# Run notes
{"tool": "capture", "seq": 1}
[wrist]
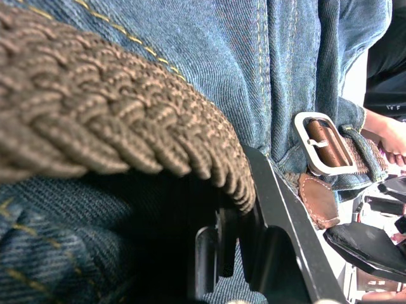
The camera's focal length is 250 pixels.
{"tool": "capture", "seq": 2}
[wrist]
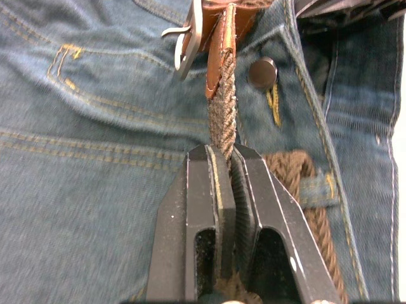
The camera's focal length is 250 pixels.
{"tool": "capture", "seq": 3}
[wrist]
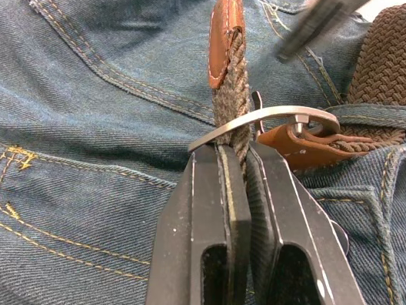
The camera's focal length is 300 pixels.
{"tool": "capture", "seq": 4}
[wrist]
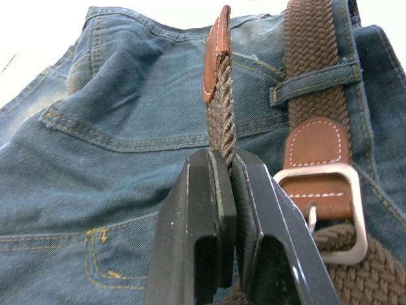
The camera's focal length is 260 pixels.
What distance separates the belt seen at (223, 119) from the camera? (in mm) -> 82 millimeters.
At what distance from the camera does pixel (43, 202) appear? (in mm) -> 130 millimeters.
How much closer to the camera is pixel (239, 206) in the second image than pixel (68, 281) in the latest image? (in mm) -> 50 millimeters.
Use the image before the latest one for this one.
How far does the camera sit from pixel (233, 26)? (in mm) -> 90 millimeters.
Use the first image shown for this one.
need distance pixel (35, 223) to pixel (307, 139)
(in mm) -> 111 millimeters.
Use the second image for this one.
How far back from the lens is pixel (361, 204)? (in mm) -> 115 millimeters.
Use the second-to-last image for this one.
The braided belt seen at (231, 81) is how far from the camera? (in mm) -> 88 millimeters.
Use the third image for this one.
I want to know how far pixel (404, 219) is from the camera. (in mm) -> 105 millimeters.
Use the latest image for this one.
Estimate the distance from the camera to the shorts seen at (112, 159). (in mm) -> 147 millimeters.
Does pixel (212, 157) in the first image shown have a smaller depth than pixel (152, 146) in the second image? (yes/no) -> Yes.
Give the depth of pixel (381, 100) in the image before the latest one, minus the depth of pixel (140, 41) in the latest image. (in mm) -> -60 millimeters.
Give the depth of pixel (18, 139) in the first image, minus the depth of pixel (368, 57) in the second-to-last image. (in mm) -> -101 millimeters.
